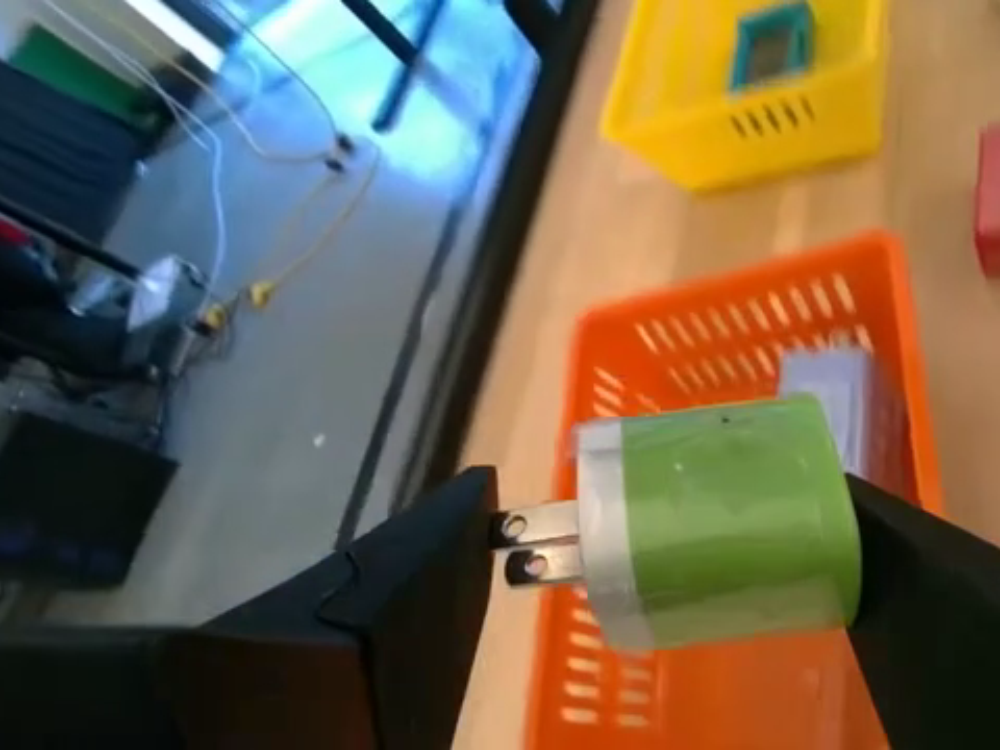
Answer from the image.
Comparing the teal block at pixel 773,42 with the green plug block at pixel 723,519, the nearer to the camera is the green plug block.
